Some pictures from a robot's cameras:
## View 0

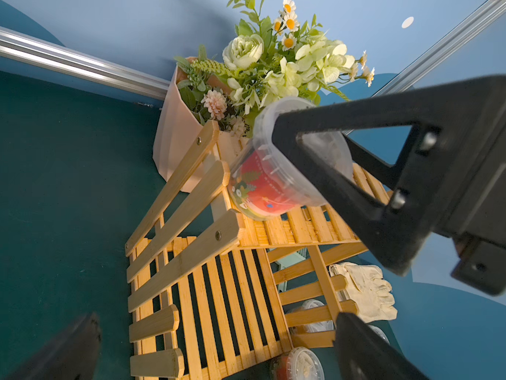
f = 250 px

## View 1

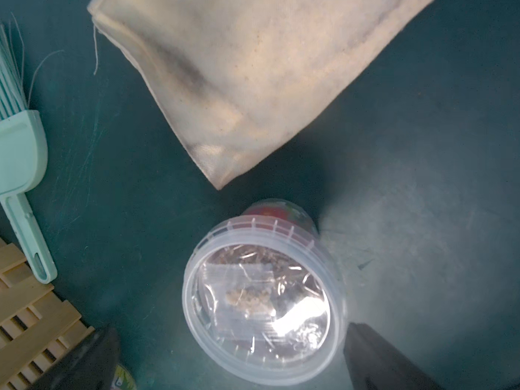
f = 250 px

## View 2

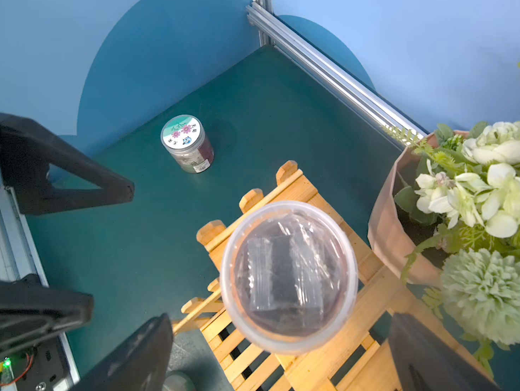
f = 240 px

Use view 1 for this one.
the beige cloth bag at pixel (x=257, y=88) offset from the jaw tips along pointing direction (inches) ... 3.2
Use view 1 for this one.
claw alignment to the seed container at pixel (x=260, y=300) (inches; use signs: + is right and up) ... (+0.5, +0.1)
